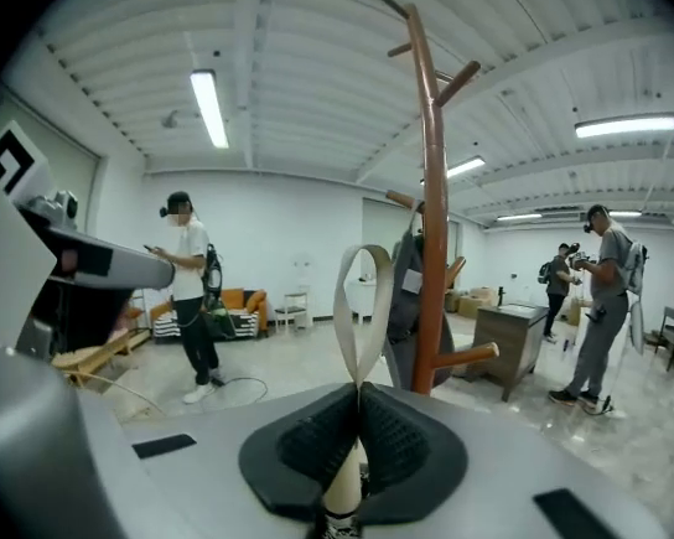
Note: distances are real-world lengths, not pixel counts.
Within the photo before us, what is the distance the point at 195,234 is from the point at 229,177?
2.816 meters

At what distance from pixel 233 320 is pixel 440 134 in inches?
130.44

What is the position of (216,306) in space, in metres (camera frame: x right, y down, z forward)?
(-1.171, 0.328, 1.671)

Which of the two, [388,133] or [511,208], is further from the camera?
[511,208]

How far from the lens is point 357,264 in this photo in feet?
15.183

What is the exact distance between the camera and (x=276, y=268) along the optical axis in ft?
12.745

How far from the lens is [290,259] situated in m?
3.987

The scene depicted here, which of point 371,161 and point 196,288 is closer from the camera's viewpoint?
point 196,288

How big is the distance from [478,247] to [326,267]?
5.794 meters

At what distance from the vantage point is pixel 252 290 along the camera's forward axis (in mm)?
3697

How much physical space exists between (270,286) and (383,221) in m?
3.242

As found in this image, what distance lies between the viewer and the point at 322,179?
398.5 centimetres

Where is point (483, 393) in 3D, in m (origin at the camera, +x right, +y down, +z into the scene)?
(1.473, 1.231, 1.323)

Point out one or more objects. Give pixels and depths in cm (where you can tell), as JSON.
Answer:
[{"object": "rack", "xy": [429, 219], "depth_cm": 25.6}, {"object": "umbrella", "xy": [337, 491]}, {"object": "peg", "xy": [477, 356]}]

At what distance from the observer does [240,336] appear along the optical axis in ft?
9.847

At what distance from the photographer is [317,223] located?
420.3 centimetres

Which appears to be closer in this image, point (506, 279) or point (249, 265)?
point (249, 265)

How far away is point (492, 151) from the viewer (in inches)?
98.37
